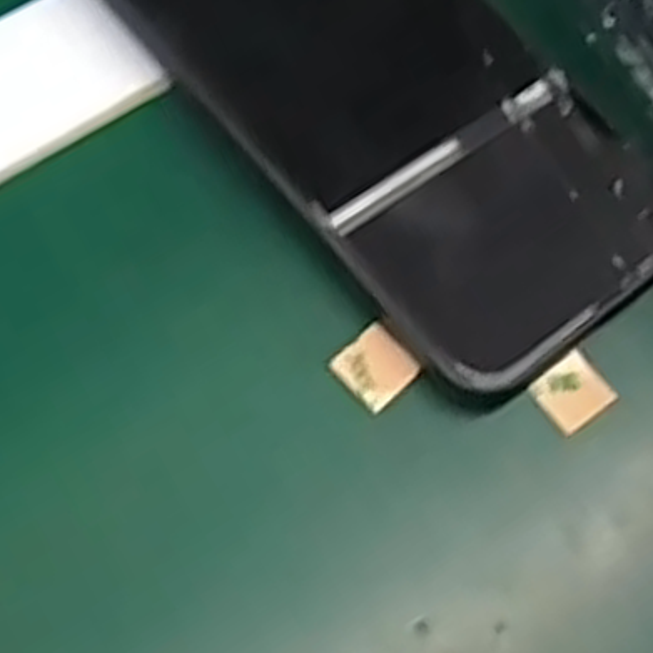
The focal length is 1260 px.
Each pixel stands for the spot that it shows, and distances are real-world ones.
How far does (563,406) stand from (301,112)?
92mm

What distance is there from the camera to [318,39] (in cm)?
31.0

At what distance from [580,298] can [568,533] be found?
0.171 ft

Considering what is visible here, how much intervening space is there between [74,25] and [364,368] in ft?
0.375

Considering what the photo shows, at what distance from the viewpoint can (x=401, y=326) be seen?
28.4 centimetres

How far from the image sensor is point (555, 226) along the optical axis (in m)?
0.288

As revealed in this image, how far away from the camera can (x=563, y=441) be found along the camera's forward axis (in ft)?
0.931

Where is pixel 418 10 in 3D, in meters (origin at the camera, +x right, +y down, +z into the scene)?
(0.023, -0.080, 0.316)

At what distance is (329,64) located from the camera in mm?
309

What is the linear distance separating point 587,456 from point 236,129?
4.32 inches

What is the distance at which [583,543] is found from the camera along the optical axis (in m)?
0.274

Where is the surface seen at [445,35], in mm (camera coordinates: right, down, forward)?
(30, -73, 313)

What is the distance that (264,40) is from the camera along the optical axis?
0.309 m

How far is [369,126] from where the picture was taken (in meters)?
0.304

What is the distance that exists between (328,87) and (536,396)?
9.0 centimetres

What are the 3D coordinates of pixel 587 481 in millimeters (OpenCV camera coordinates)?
(57, 34, 281)

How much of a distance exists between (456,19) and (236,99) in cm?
6.2

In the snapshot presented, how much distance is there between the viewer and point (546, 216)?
0.947ft
